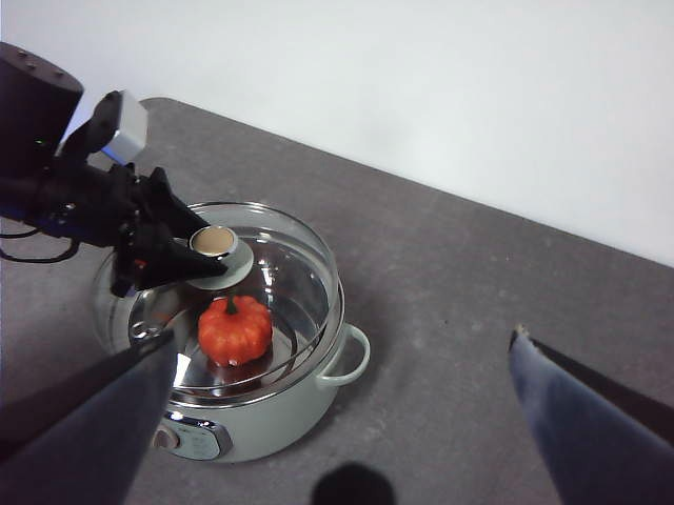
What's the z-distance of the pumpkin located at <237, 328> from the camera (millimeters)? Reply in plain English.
Relative to the camera, the pumpkin located at <237, 328> sits at a depth of 516 millimeters.
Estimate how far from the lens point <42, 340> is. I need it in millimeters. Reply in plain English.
The z-distance from the camera to point <42, 340> is 610 millimeters.
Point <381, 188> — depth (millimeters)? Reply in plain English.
The camera is separated from point <381, 188> by 880 millimeters.
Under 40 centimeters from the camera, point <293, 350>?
no
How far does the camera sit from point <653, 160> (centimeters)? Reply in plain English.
In camera coordinates, point <653, 160> has a depth of 67.7 centimeters.
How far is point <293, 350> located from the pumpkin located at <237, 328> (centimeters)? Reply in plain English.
The real-world distance between point <293, 350> and the pumpkin located at <237, 328> is approximately 9.2 centimeters.
